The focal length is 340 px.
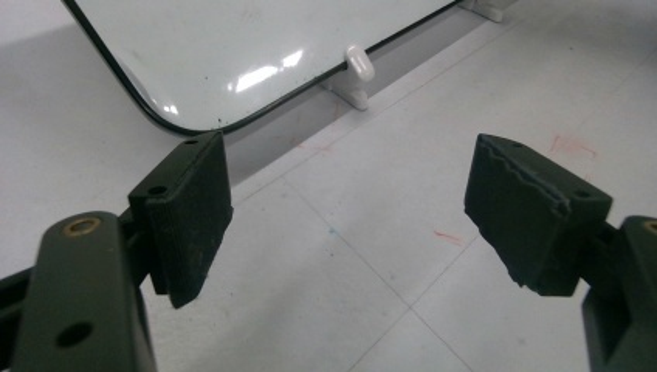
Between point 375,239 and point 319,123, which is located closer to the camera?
point 375,239

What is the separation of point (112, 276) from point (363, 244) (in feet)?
0.391

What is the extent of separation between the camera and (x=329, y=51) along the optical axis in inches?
7.44

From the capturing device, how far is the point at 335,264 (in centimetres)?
15.7

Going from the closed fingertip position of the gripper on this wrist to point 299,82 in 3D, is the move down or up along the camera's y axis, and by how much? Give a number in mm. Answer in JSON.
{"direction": "up", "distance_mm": 51}

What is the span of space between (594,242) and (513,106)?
0.600 feet

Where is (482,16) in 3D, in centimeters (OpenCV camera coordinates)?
(13.5, -14.9, 29.3)

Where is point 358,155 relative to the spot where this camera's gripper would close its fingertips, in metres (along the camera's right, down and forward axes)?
(0.013, -0.013, 0.088)

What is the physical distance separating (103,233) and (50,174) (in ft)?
0.499

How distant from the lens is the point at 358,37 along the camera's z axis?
199mm

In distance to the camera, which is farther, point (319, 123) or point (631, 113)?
point (631, 113)

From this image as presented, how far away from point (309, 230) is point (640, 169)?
20.3 cm

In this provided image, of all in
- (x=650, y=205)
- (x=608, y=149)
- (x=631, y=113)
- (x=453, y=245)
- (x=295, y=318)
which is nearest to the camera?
(x=295, y=318)

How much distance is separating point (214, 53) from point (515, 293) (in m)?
0.179

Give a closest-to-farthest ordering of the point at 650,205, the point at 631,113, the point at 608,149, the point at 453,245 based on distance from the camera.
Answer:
the point at 453,245, the point at 650,205, the point at 608,149, the point at 631,113

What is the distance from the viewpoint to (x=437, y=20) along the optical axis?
28.5 centimetres

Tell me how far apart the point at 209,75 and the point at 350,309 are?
125 millimetres

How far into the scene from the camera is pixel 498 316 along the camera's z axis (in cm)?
14.6

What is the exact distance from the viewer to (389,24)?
0.211m

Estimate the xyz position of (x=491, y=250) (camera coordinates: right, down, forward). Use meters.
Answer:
(0.080, 0.031, 0.165)

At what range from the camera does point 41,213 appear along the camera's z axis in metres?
0.167

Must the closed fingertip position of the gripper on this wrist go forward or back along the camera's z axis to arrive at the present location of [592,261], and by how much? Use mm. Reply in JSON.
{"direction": "back", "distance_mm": 35}

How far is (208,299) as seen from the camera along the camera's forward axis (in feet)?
0.476

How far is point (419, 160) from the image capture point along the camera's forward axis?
19.6cm

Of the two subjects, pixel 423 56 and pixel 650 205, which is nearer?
pixel 650 205

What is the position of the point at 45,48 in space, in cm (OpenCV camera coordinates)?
(-20.4, -9.9, 24.1)

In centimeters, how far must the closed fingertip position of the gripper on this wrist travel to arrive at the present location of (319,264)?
6.5
